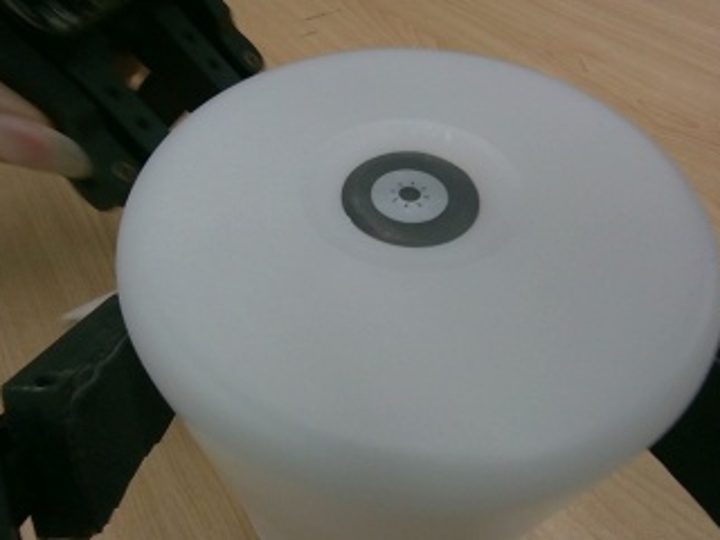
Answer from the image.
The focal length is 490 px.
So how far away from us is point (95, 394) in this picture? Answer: 0.062 metres
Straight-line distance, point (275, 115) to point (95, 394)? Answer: 0.047 metres
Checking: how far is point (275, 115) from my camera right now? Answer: 0.075 metres
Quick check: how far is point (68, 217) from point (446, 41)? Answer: 0.262 metres
